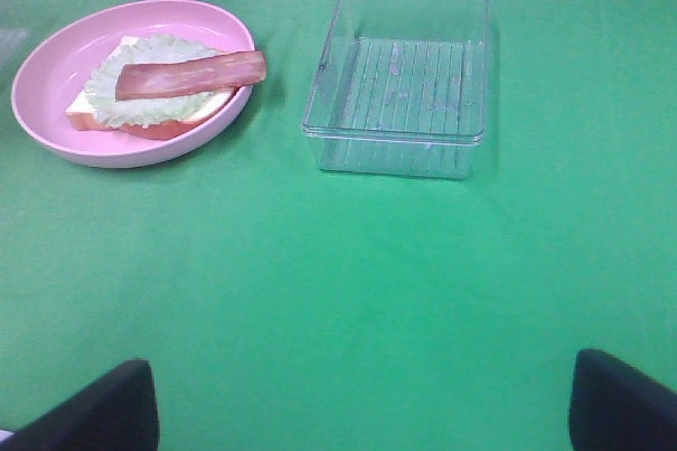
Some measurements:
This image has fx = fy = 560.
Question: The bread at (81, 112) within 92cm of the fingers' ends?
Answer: yes

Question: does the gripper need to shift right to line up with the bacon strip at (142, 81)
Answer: no

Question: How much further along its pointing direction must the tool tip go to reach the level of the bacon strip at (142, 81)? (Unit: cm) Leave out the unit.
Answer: 35.7

